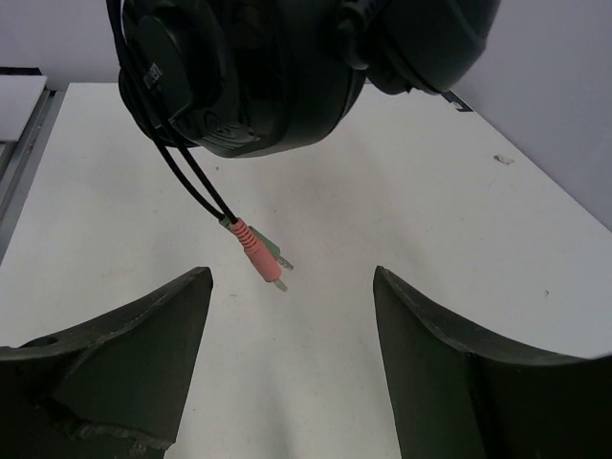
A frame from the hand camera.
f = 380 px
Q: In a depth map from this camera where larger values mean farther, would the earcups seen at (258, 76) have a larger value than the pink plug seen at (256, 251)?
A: no
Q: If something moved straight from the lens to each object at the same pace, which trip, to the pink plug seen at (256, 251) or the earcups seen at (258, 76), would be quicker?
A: the earcups
